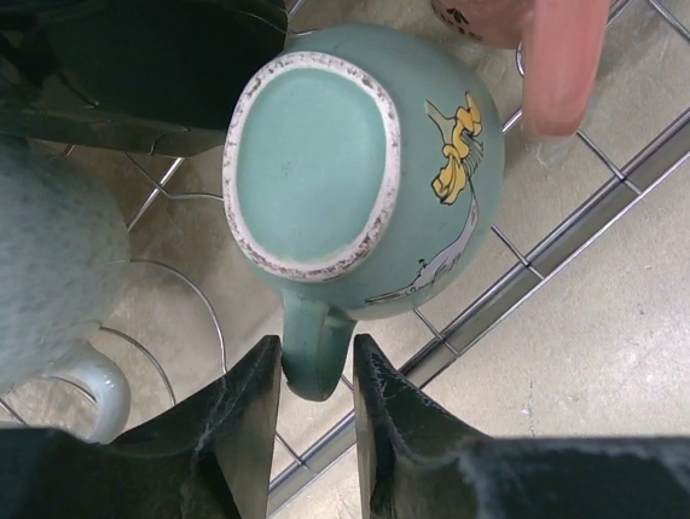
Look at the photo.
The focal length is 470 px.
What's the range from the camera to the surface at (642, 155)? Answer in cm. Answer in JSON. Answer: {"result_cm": 18.2}
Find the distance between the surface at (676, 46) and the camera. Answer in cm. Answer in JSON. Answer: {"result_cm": 17.5}
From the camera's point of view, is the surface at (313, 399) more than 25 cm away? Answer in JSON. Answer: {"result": false}
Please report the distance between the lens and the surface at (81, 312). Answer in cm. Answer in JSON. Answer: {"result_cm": 15.3}
